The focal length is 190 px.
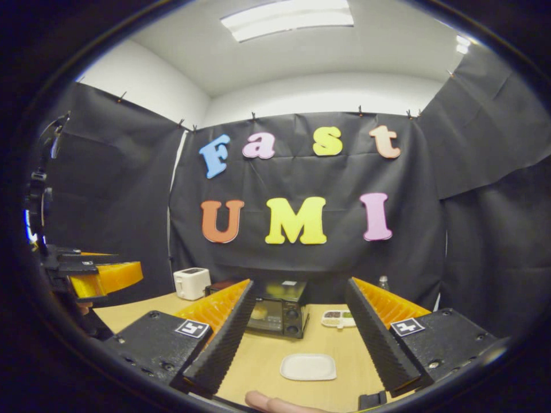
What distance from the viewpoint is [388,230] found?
860mm

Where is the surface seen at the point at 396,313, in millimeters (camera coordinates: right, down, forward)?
(72, 76, 77)

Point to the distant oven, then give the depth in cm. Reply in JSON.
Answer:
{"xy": [279, 312], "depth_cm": 53.3}

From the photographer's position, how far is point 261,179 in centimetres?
117.9

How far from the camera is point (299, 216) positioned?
1.05 meters

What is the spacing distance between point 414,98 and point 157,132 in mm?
2237

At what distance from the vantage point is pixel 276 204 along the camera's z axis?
1.11 metres

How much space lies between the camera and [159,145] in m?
1.06

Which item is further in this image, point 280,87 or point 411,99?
point 280,87

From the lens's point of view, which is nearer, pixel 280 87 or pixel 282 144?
pixel 282 144

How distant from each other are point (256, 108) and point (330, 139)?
1016 millimetres

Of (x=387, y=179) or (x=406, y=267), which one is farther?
(x=387, y=179)

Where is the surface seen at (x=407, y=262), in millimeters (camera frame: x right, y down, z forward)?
(722, 355, 782)

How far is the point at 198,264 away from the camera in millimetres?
1122

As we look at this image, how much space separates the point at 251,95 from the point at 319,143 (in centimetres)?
132.4

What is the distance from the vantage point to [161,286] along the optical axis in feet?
3.20

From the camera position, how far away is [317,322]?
0.59 metres

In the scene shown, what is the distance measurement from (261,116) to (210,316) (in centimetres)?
157.2
